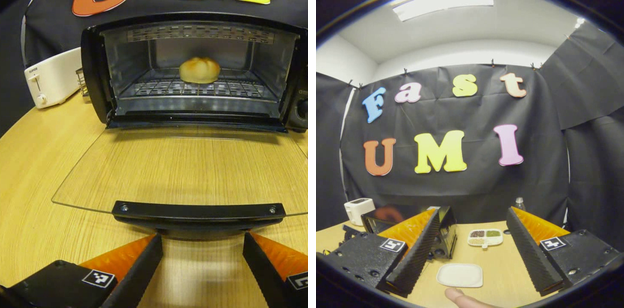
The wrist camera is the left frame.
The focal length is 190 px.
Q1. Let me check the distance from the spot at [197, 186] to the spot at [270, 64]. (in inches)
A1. About 9.3in apart.

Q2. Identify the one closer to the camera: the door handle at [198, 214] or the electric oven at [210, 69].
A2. The door handle is closer.

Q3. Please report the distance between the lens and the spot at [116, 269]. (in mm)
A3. It's roughly 88mm from the lens.

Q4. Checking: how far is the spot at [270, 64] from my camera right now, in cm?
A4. About 20.5cm from the camera.

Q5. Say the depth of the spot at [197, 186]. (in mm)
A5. 180mm from the camera.

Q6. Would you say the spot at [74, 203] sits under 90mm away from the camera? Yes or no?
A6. No

